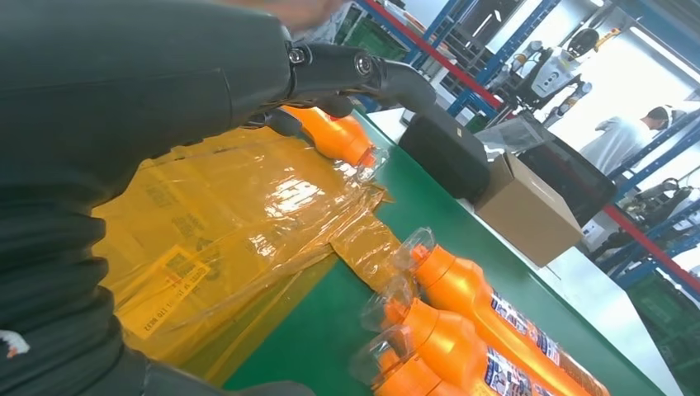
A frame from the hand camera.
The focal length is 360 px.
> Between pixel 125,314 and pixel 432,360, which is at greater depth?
Pixel 432,360
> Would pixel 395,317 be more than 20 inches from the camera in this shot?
Nope
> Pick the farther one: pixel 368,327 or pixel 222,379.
Pixel 368,327
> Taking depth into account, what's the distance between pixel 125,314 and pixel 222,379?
3.1 inches
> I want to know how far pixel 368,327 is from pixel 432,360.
2.9 inches
